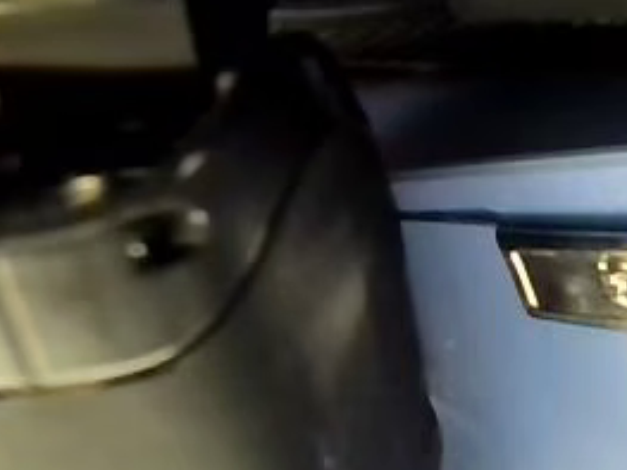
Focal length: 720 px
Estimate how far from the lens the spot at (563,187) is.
Approximately 6.6 cm
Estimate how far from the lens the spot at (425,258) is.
Approximately 8.2 cm
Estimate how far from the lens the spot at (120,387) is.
Approximately 5.3 cm
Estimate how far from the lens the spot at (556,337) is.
Approximately 7.6 cm
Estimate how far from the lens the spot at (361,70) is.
Approximately 9.1 cm
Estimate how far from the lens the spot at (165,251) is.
Approximately 5.1 cm
